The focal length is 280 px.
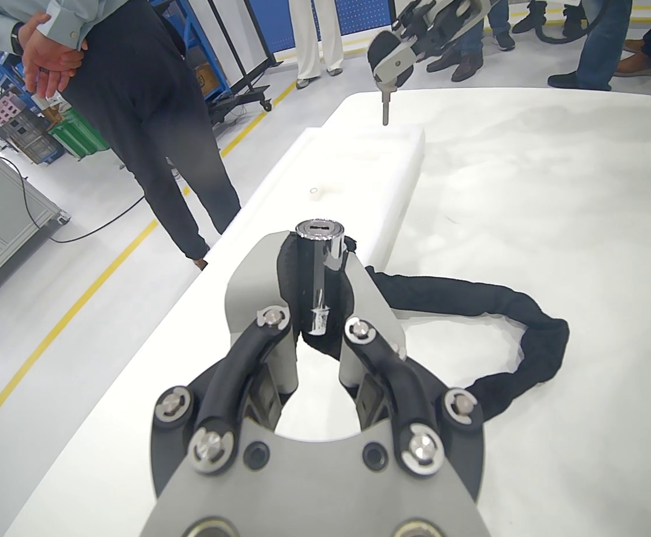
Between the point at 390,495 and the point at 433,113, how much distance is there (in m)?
0.567

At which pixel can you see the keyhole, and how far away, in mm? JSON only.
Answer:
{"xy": [318, 228], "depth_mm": 117}

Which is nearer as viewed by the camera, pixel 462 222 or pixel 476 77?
pixel 462 222

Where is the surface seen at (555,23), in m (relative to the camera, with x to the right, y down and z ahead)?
(1.736, -1.841, 1.859)

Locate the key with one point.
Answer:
[386,107]

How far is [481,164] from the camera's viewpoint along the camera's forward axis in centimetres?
37.8

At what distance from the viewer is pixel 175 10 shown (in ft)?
7.044

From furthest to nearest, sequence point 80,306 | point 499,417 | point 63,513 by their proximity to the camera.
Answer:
point 80,306 > point 63,513 > point 499,417

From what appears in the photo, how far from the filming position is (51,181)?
3300 mm

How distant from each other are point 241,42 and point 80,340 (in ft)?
10.596

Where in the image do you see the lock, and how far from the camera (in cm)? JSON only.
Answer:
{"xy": [318, 285], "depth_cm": 11.4}

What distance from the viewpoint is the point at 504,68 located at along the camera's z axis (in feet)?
5.539

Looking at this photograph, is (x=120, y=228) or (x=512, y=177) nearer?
(x=512, y=177)

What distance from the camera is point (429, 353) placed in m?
0.252

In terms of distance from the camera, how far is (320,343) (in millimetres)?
122

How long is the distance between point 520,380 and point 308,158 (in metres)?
0.386

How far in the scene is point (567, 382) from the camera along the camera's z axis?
0.212m

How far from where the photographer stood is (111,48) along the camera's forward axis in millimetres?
568

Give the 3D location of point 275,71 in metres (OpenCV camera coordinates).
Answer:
(-0.589, -2.327, 3.125)

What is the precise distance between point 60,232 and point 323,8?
2.883m
